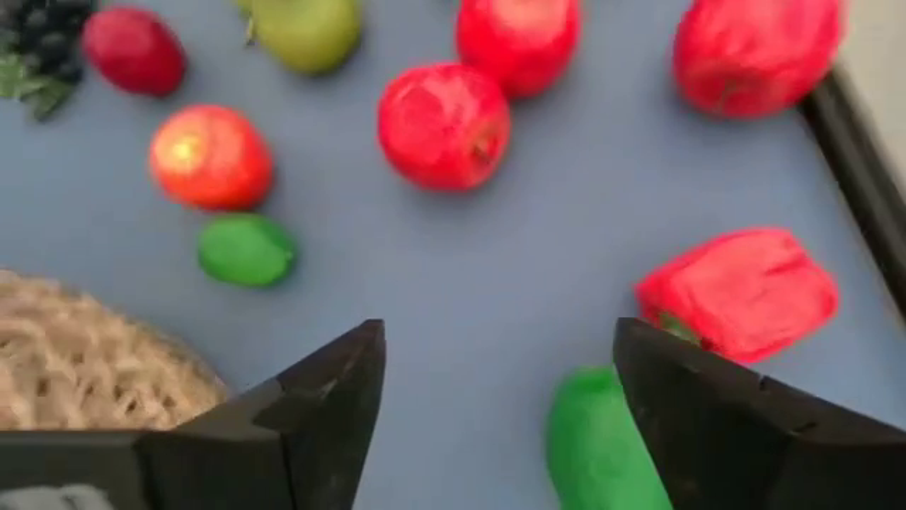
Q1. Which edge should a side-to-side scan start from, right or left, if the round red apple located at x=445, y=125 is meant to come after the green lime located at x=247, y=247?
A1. left

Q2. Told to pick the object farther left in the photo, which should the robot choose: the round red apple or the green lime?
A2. the green lime

